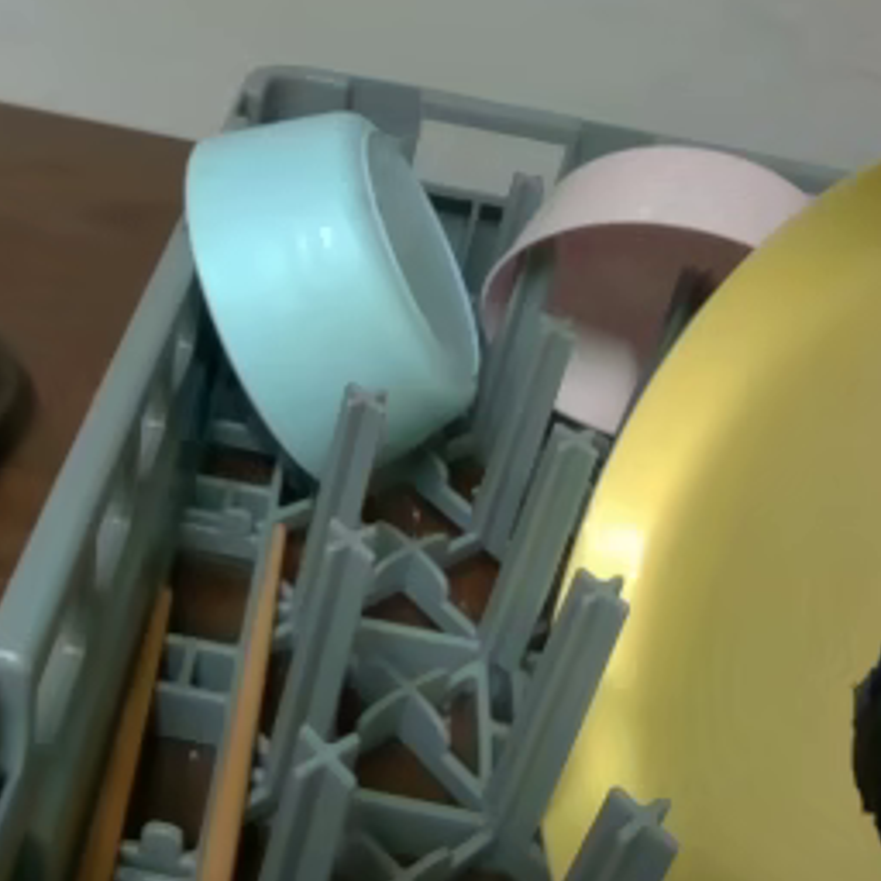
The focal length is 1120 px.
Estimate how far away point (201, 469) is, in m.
0.360
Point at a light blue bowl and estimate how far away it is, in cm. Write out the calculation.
Position in the image: (332, 283)
Opposite edges: (272, 123), (395, 452)
Size in pixels = √((395 − 272)² + (452 − 123)²) = 351 px
True size ≈ 10.2 cm
Distance = focal length × true size ÷ size in pixels = 1120 × 10.2 ÷ 351 = 32.5 cm
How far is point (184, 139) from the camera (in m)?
0.602
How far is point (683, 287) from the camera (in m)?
0.376
